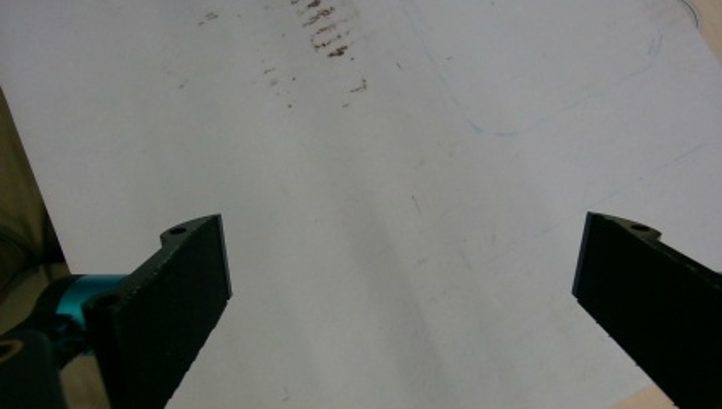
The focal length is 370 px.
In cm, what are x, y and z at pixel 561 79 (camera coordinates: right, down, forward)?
(15.5, -9.6, 28.4)

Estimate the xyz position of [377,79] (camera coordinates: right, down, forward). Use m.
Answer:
(0.013, -0.094, 0.280)

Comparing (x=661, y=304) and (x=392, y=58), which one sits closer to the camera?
(x=661, y=304)

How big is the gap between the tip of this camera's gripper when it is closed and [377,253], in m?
0.15

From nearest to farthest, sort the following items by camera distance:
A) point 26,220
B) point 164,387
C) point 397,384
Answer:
point 164,387 → point 397,384 → point 26,220

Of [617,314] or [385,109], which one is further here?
[385,109]

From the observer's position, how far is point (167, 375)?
0.07 metres

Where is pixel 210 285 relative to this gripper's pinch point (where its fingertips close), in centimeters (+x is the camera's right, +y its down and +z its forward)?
(-4.6, 1.4, -2.1)

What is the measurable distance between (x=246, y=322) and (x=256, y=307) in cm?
1.2

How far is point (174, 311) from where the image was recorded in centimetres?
7.5

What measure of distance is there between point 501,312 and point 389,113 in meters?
0.16

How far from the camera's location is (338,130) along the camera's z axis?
0.27 m

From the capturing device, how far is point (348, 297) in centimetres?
25.6

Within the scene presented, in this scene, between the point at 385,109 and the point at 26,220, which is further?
the point at 26,220

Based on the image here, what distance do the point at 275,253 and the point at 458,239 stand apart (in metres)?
0.13

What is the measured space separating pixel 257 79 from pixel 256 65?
11 mm

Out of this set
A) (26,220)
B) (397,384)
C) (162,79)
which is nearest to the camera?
(397,384)

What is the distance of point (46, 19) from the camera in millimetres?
282

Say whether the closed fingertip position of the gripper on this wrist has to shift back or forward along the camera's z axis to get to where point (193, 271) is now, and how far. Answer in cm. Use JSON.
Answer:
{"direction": "back", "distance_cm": 2.9}

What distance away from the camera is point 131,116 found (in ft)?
0.89

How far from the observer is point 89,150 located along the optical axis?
267mm

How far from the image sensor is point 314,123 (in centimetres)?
27.4

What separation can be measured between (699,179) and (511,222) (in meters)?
0.15

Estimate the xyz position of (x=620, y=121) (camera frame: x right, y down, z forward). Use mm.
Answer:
(198, -63, 280)

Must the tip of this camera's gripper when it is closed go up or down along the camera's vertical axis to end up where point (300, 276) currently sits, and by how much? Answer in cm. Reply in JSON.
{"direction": "down", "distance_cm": 4.4}

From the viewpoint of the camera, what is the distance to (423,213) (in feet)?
0.87

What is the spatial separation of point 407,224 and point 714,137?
0.802ft
